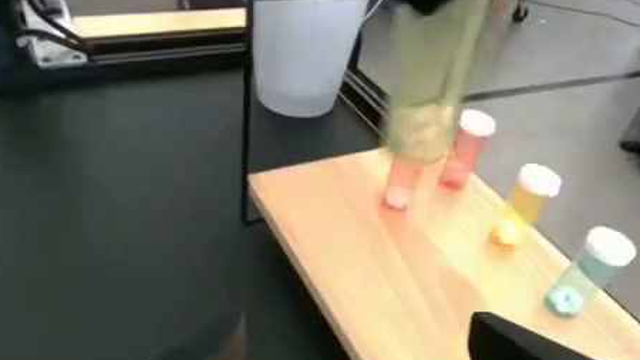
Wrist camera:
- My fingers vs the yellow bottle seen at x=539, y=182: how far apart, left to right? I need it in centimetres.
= 14.7 right
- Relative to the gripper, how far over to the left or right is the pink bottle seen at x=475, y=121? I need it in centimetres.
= 12.0 right
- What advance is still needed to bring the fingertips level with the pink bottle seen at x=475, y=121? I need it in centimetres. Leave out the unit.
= 28.3
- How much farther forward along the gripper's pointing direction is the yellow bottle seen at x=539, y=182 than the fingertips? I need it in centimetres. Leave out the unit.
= 21.8
